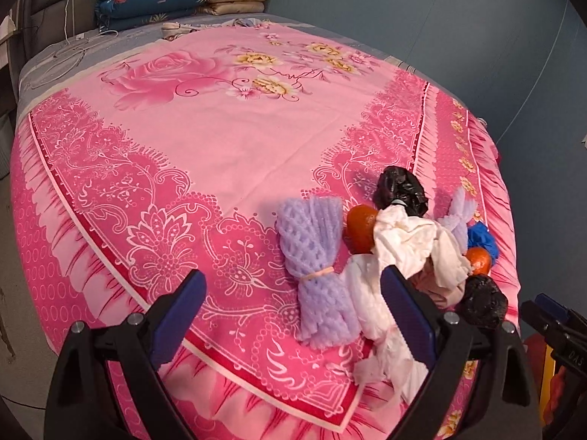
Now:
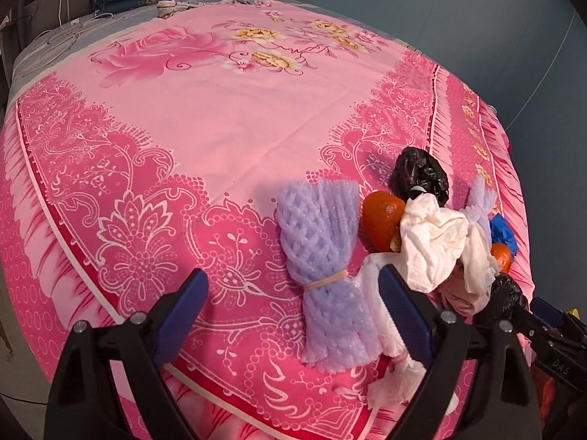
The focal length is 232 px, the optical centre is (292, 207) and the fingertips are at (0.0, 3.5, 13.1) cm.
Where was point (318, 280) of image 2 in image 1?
[310, 274]
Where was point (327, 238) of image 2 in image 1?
[316, 241]
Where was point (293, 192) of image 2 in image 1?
[289, 206]
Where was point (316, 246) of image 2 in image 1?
[307, 247]
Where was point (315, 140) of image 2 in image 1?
[309, 163]
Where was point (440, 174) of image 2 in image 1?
[417, 188]
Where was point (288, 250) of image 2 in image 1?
[286, 251]
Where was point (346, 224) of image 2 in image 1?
[332, 231]
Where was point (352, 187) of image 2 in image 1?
[337, 202]
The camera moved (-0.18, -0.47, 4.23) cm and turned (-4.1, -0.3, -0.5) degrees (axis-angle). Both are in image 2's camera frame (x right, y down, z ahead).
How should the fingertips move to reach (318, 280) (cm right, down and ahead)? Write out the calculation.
Same point in image 1: (310, 274)
Lens distortion: too large to triangulate
Estimated depth ≈ 12.9 cm
Right of the camera ≈ 1.5 cm
Down from the camera ≈ 4.3 cm
Offset = (right, down, depth) − fingertips = (1.5, 4.3, 12.9) − (0.0, 3.5, 13.1) = (1.5, 0.8, -0.2) cm
If I closed now, would that point be between the fingertips? yes
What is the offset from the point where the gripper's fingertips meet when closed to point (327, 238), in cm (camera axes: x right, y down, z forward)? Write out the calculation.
Same point in image 1: (316, 241)
Lens distortion: too large to triangulate
Estimated depth ≈ 14.2 cm
Right of the camera = (x − centre x) × depth / focal length = (327 − 292) × 14.2 / 232 = 2.1 cm
Down from the camera = (y − centre y) × depth / focal length = (238 − 207) × 14.2 / 232 = 1.9 cm
Offset = (right, down, depth) − fingertips = (2.1, 1.9, 14.2) − (0.0, 3.5, 13.1) = (2.1, -1.6, 1.1) cm
If I closed now, would that point be between the fingertips? maybe
